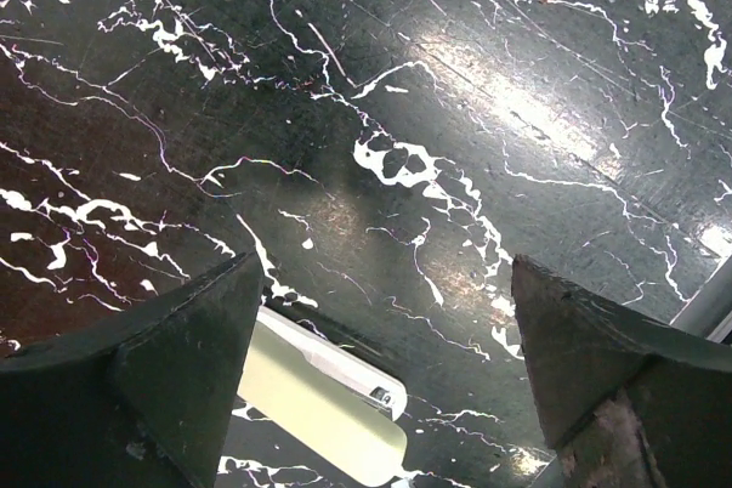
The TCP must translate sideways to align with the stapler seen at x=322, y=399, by 1.2 inches to the left.
